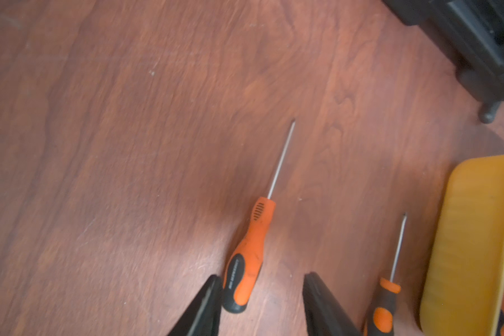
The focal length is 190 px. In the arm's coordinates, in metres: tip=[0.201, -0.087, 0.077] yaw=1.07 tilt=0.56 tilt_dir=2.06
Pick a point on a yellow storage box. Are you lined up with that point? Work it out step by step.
Yellow storage box: pixel (480, 226)
Going straight down, the gripper lands at: (242, 242)
Error right in the image: about 0.240 m
Error up in the image: about -0.004 m
Image right, in the arm's axes = (cos(yaw), sin(yaw)) = (cos(1.07), sin(1.07)) = (0.480, 0.877)
Image up, in the arm's axes = (-sin(yaw), cos(yaw)) = (-0.877, 0.480)
Move = error right * image right + error up * image up = 0.240 * (0.480, 0.877) + (-0.004) * (-0.877, 0.480) = (0.119, 0.209) m
New position = tip + move = (0.201, -0.087) + (0.119, 0.209) = (0.320, 0.122) m
Distance to move = sqrt(0.119^2 + 0.209^2) = 0.241 m
Lined up (within 0.02 m)? 0.241 >= 0.02, so no
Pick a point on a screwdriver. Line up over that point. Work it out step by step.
Screwdriver: pixel (241, 273)
Going straight down, the gripper lands at: (242, 242)
Error right in the image: about -0.002 m
Error up in the image: about -0.018 m
Image right, in the arm's axes = (cos(yaw), sin(yaw)) = (cos(1.07), sin(1.07)) = (0.480, 0.877)
Image up, in the arm's axes = (-sin(yaw), cos(yaw)) = (-0.877, 0.480)
Move = error right * image right + error up * image up = -0.002 * (0.480, 0.877) + (-0.018) * (-0.877, 0.480) = (0.015, -0.010) m
New position = tip + move = (0.201, -0.087) + (0.015, -0.010) = (0.216, -0.097) m
Distance to move = sqrt(0.015^2 + (-0.010)^2) = 0.018 m
Lined up before the move (within 0.02 m)? 0.018 < 0.02, so yes
